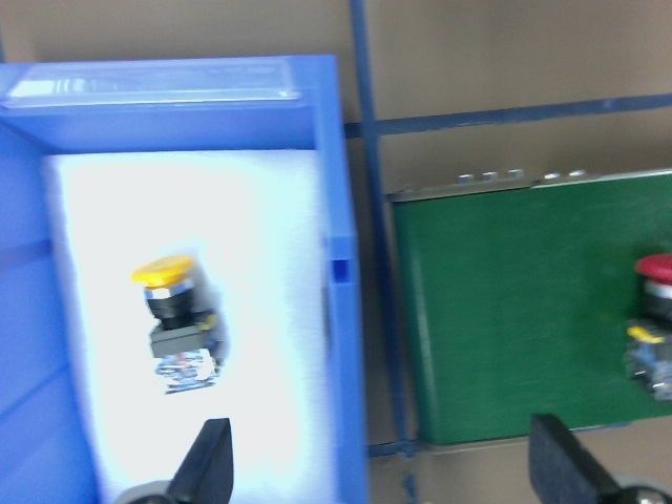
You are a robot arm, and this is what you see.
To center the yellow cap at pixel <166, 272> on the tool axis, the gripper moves 4.5 inches to the left and 1.3 inches up.
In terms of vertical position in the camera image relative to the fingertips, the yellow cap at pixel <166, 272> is further up.
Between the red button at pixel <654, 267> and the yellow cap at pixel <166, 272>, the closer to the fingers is the yellow cap.
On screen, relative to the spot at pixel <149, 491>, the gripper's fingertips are higher.
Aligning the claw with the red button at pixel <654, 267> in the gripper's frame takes 6.4 inches to the right and 1.5 inches up.
